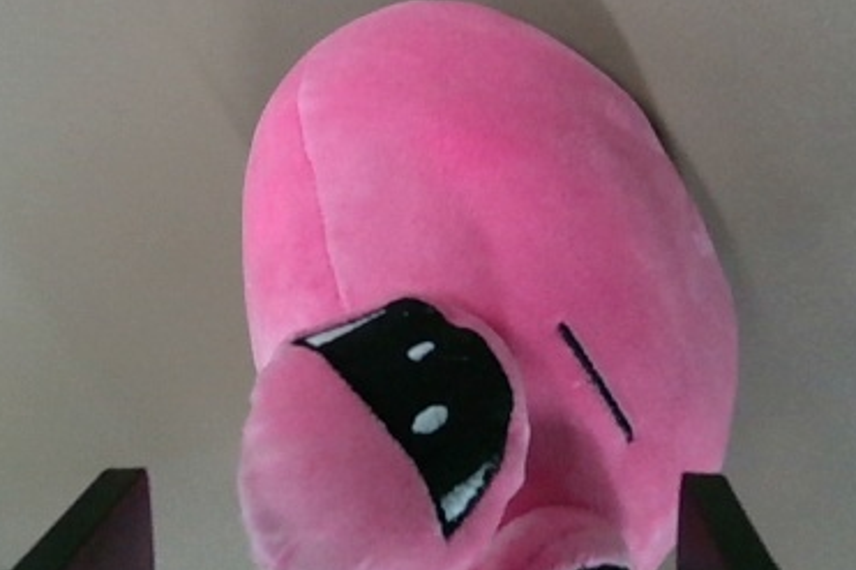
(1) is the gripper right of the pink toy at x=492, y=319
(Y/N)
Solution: N.
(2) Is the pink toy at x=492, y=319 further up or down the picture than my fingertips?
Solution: In the picture, the pink toy at x=492, y=319 appears further up.
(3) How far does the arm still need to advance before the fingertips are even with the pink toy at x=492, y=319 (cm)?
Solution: About 4.5 centimetres along the axis.
